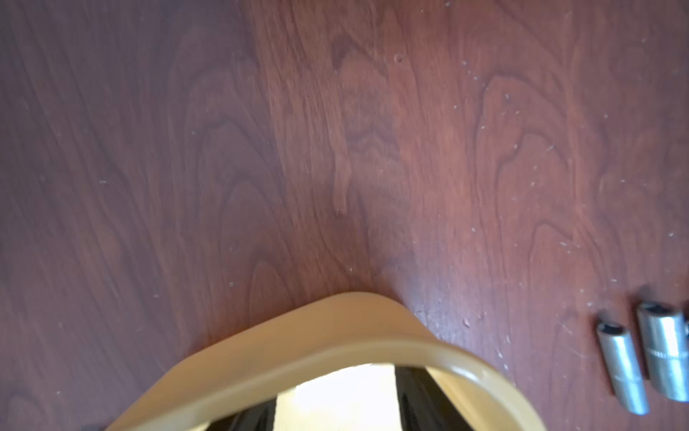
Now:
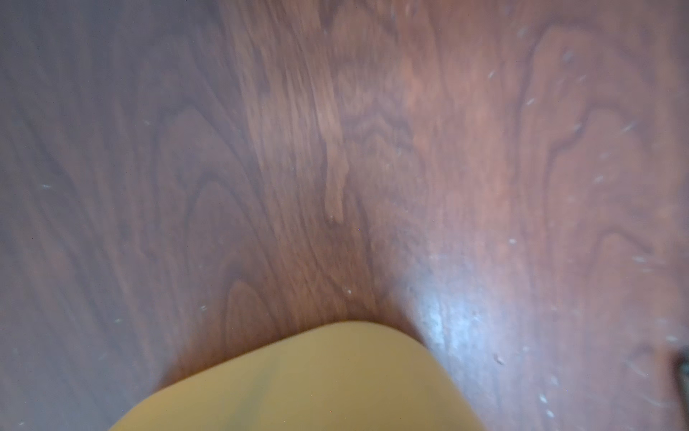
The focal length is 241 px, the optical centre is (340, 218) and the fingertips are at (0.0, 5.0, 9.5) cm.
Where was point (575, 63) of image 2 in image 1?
[512, 101]
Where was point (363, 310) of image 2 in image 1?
[361, 284]
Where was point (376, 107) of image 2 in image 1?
[372, 127]
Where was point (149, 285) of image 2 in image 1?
[185, 265]
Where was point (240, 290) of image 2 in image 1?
[263, 269]
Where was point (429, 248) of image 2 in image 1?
[412, 235]
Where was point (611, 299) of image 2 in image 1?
[545, 274]
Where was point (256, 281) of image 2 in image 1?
[276, 261]
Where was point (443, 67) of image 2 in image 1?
[421, 100]
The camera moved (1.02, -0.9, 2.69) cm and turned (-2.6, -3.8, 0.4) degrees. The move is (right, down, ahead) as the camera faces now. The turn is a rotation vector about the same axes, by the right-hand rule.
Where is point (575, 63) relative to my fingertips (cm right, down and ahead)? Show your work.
Match in image 1: (512, 101)
Lens distortion: small
Corrected for the turn = (512, 101) rotated by (2.6, 3.8, -0.4) degrees = (541, 79)
Parallax in x = 541 − 575 = -34 px
Pixels from centre = 541 − 340 = 201 px
Depth = (focal length × move right − pixels from centre × move ahead) ÷ parallax = (241 × 1.02 − 201 × 2.69) ÷ (-34) = (245.82 − 540.69) ÷ (-34) = -294.87 ÷ (-34) = 8.7 cm
Right of the camera ≈ 8.5 cm
Down from the camera ≈ -5.2 cm
Offset = (right, down, depth) − fingertips = (8.5, -5.2, 8.7) − (0.0, 5.0, 9.5) = (8.5, -10.2, -0.8) cm
Is that point where the fingertips would close? no
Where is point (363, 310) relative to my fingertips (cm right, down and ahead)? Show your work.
Match in image 1: (361, 284)
Lens distortion: small
Corrected for the turn = (361, 284) rotated by (2.6, 3.8, -0.4) degrees = (377, 273)
Parallax in y = 273 − 310 = -37 px
Pixels from centre = 273 − 218 = 55 px
Depth = (focal length × move down − pixels from centre × move ahead) ÷ parallax = (241 × (-0.9) − 55 × 2.69) ÷ (-37) = (-216.9 − 147.95) ÷ (-37) = -364.85 ÷ (-37) = 9.9 cm
Right of the camera ≈ 0.9 cm
Down from the camera ≈ 3.5 cm
Offset = (right, down, depth) − fingertips = (0.9, 3.5, 9.9) − (0.0, 5.0, 9.5) = (0.9, -1.5, 0.4) cm
Is that point where the fingertips would close? maybe
